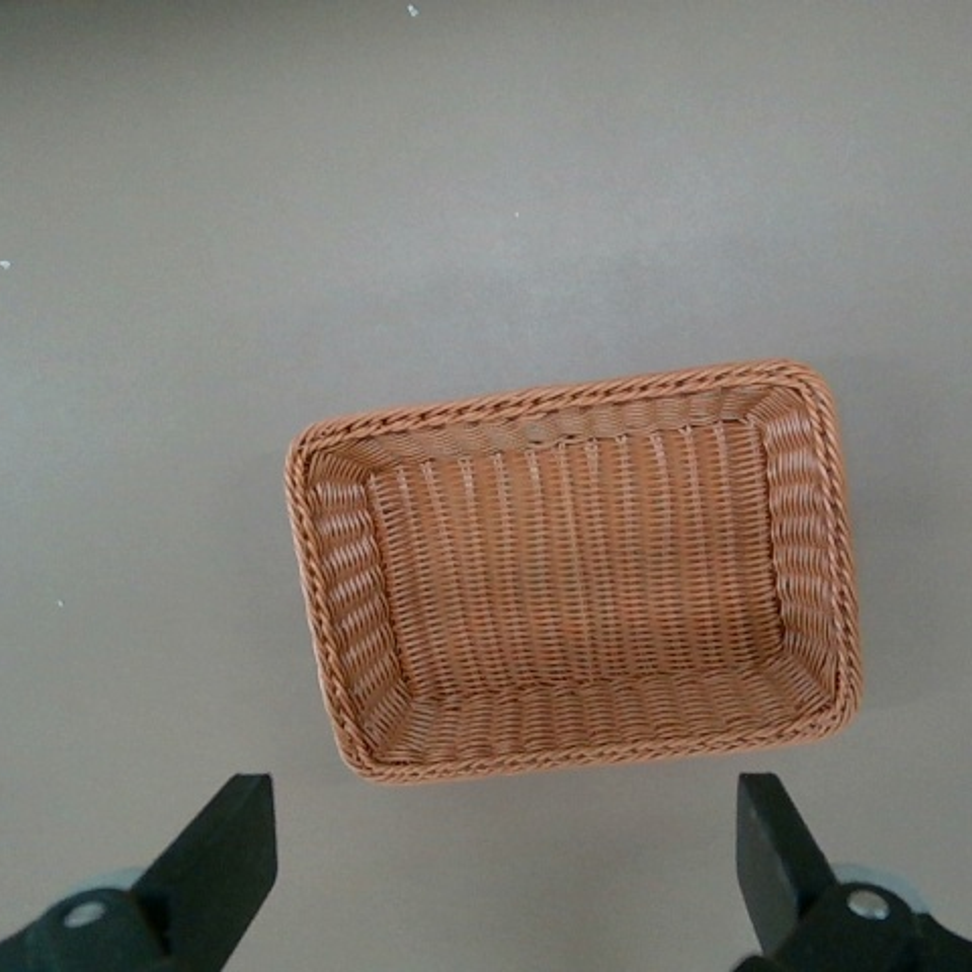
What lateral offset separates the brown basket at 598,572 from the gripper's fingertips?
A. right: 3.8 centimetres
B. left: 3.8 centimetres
A
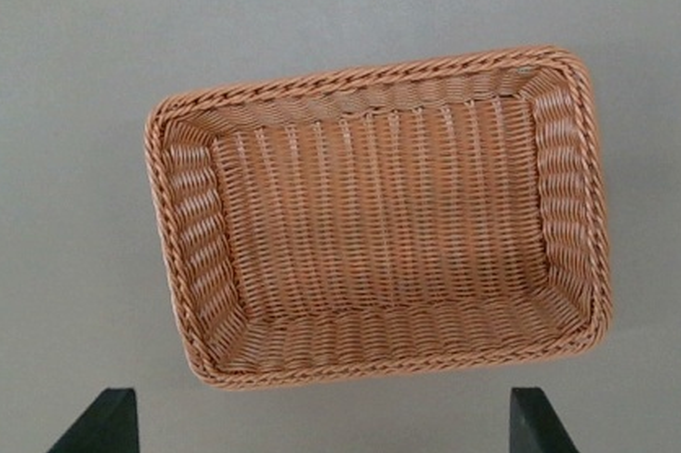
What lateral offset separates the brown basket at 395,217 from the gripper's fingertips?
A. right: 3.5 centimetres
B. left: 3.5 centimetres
A
